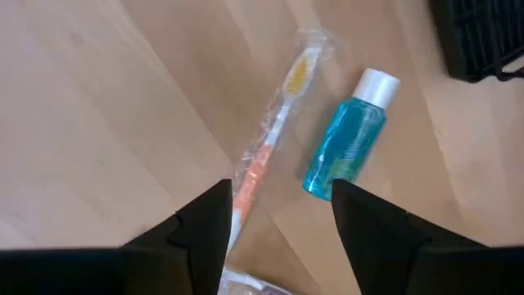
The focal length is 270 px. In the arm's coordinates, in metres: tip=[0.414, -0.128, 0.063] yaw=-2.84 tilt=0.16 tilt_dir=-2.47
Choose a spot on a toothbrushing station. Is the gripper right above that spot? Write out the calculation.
Toothbrushing station: pixel (481, 37)
Where the gripper would land: (260, 140)
Offset right in the picture ≈ 0.143 m
Offset up in the picture ≈ 0.066 m
Picture right, in the arm's axes = (cos(yaw), sin(yaw)) = (cos(-2.84), sin(-2.84)) = (-0.955, -0.297)
Picture up, in the arm's axes = (-sin(yaw), cos(yaw)) = (0.297, -0.955)
Move = offset right × picture right + offset up × picture up = 0.143 × (-0.955, -0.297) + 0.066 × (0.297, -0.955) = (-0.117, -0.106) m
Goal = tip + move = (0.414, -0.128) + (-0.117, -0.106) = (0.297, -0.234) m
Length of the move = √((-0.117)² + (-0.106)²) = 0.158 m
Lined up (within 0.02 m)? 0.158 ≥ 0.02, so no
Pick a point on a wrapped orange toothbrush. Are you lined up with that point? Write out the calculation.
Wrapped orange toothbrush: pixel (266, 160)
Where the gripper would land: (260, 140)
Offset right in the picture ≈ 0.004 m
Offset up in the picture ≈ -0.015 m
Picture right, in the arm's axes = (cos(yaw), sin(yaw)) = (cos(-2.84), sin(-2.84)) = (-0.955, -0.297)
Picture up, in the arm's axes = (-sin(yaw), cos(yaw)) = (0.297, -0.955)
Move = offset right × picture right + offset up × picture up = 0.004 × (-0.955, -0.297) + (-0.015) × (0.297, -0.955) = (-0.008, 0.013) m
Goal = tip + move = (0.414, -0.128) + (-0.008, 0.013) = (0.406, -0.115) m
Length of the move = √((-0.008)² + 0.013²) = 0.015 m
Lined up (within 0.02 m)? 0.015 < 0.02, so yes
